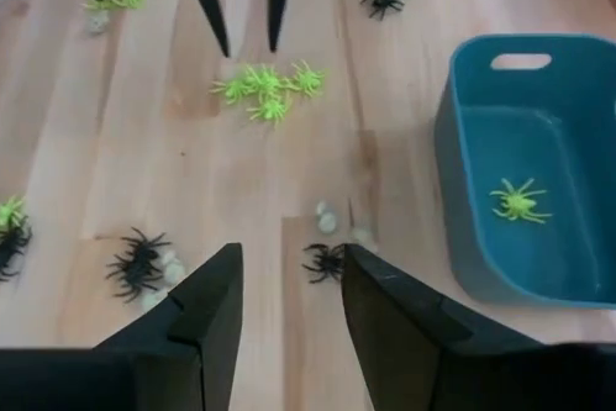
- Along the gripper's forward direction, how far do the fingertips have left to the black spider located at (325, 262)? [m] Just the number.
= 0.117
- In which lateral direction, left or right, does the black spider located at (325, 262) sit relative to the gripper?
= right
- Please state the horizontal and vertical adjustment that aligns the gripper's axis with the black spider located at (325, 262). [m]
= 0.027 to the right, then 0.065 down
